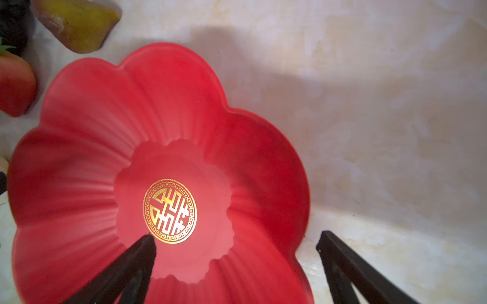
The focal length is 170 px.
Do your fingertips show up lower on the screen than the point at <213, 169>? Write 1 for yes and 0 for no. 1.
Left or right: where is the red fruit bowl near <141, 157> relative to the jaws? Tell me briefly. left
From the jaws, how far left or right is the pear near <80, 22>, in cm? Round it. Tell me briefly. Just about 15cm left.
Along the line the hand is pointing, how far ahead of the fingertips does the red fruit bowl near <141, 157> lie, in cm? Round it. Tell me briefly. Looks like 9cm.
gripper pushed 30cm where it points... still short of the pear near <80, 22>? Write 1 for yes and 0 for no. 0
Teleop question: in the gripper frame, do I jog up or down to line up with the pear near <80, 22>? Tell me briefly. Shift up.
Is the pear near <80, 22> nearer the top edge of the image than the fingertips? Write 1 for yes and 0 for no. 1.
